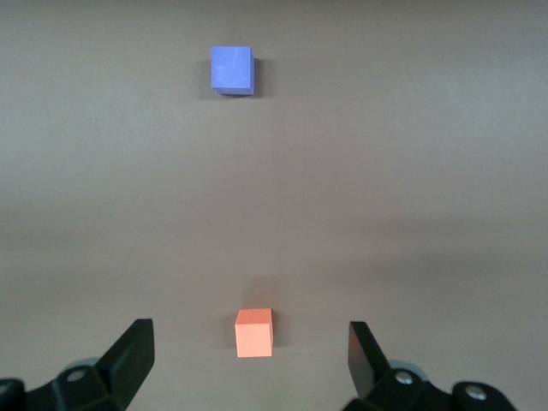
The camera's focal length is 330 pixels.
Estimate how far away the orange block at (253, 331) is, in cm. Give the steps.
Physical size ≈ 8.1 cm
Edges: (252, 309), (255, 356)
Size in the image = √((255 - 252)² + (356 - 309)²) = 47 px
Depth = focal length × physical size / size in the image = 330 × 8.1 / 47 = 56.9 cm
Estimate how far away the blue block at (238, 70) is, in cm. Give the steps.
Physical size ≈ 6.3 cm
Edges: (211, 70), (253, 70)
Size in the image = 253 - 211 = 42 px
Depth = focal length × physical size / size in the image = 330 × 6.3 / 42 = 49.5 cm
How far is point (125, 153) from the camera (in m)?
0.579
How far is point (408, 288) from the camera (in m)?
0.616
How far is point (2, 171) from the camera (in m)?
0.587
